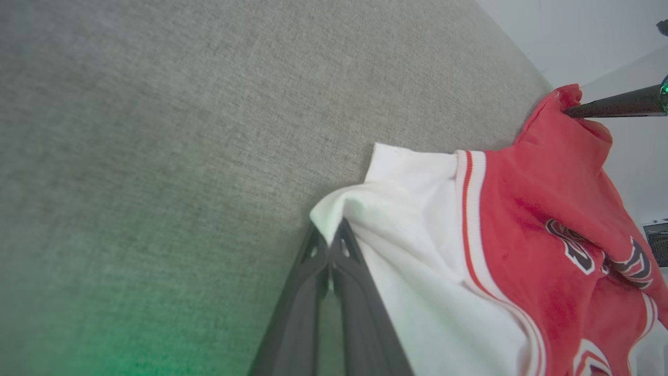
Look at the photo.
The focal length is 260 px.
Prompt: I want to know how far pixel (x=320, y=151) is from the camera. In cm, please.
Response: 10.1cm

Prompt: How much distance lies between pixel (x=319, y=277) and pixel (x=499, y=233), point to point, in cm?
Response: 10.7cm

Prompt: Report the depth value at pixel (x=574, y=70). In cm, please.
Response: 55.3cm

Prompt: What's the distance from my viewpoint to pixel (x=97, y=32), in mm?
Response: 73mm

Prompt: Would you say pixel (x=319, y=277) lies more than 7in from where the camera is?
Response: No

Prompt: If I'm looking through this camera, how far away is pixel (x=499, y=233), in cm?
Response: 13.0cm

